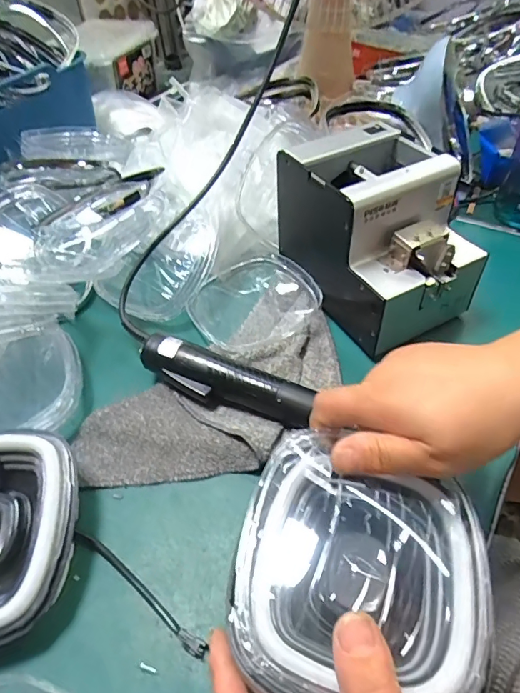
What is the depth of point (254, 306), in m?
0.466
